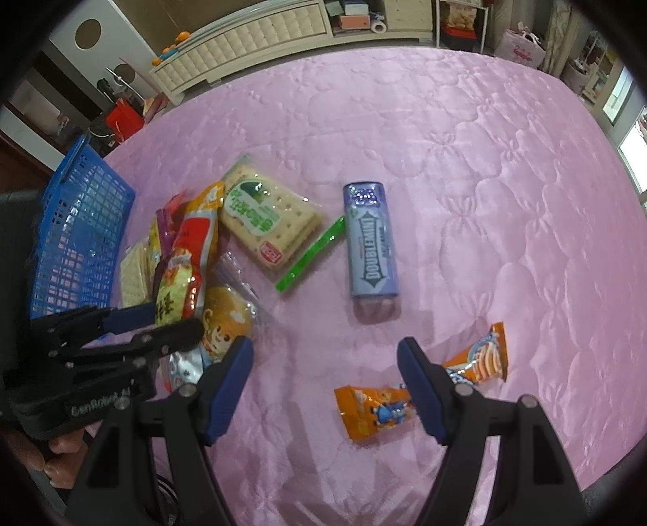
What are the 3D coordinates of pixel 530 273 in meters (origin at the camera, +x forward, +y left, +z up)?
(0.133, -0.148, 0.001)

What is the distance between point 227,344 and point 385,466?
0.434 ft

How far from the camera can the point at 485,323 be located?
13.5cm

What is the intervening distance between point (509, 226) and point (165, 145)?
1.420 ft

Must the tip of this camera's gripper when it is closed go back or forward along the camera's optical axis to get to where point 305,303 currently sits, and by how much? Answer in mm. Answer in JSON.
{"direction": "forward", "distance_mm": 37}

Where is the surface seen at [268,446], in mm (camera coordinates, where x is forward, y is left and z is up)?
(142, 41, -123)

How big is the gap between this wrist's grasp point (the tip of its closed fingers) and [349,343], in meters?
0.028

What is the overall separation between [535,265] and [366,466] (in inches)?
7.28

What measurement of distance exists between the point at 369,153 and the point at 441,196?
7.0 centimetres

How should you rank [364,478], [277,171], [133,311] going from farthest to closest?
1. [277,171]
2. [133,311]
3. [364,478]

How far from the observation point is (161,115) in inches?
47.70

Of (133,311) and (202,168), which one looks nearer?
(133,311)

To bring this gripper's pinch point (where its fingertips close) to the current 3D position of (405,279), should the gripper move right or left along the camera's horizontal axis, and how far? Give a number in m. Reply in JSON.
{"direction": "right", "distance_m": 0.051}

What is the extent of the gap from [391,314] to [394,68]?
29.4 cm

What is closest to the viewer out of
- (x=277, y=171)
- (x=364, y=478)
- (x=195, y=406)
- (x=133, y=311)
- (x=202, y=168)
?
(x=195, y=406)

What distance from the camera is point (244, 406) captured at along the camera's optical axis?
0.507 ft

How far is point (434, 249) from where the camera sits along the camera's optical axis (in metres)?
0.156

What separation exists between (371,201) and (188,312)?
144mm

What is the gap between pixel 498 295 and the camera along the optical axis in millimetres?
137

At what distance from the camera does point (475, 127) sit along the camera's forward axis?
17.4cm

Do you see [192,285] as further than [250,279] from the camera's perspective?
No

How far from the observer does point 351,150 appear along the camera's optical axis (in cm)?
19.3

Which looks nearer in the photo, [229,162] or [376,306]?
[376,306]

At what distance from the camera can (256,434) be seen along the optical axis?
14.6cm

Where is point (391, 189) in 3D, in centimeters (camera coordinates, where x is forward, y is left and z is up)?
(17.5, -5.0, 6.4)

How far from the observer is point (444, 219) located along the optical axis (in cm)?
15.9

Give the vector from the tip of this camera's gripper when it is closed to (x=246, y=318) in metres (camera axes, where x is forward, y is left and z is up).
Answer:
(0.025, 0.053, 0.008)
